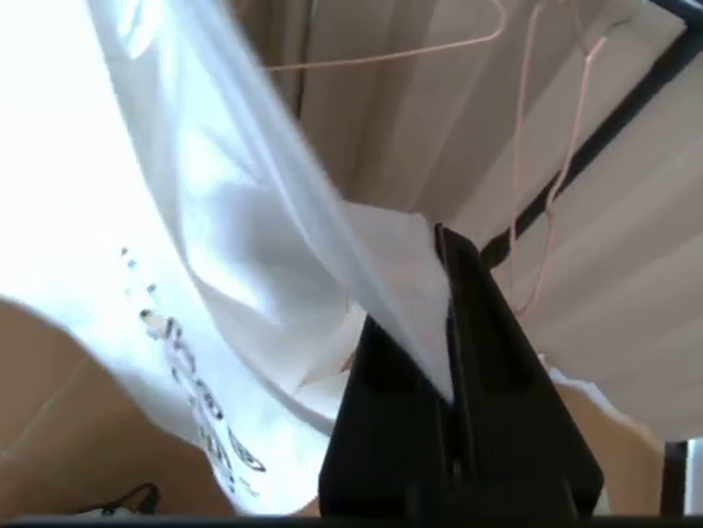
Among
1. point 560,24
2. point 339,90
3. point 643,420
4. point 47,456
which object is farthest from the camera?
point 643,420

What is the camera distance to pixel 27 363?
1.245 metres

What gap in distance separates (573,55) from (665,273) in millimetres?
572

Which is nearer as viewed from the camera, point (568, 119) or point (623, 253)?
point (568, 119)

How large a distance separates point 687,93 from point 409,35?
424mm

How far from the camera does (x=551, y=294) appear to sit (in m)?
1.189

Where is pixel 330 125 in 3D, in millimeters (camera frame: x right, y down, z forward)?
(-42, -289, 998)

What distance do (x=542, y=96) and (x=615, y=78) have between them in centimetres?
10.9

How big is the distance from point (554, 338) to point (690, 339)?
0.352 meters

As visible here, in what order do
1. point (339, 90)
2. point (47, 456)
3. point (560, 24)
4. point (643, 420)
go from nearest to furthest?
point (560, 24) < point (339, 90) < point (47, 456) < point (643, 420)

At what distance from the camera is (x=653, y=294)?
1027 mm

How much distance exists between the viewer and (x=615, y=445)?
57.28 inches

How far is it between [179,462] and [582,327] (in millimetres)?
1109

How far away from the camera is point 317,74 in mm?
890

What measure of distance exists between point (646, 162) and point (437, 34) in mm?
414

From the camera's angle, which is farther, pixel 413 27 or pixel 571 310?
pixel 571 310

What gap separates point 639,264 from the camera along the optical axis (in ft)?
3.173

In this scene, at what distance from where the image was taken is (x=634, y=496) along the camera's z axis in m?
1.389

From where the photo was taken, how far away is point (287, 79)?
3.089 ft

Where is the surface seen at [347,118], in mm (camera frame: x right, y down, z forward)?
(-5, -293, 957)

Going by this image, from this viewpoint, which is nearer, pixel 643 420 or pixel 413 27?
pixel 413 27

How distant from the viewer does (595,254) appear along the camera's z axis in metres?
1.004

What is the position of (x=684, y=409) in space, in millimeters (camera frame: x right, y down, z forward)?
(1023, 449, 1355)
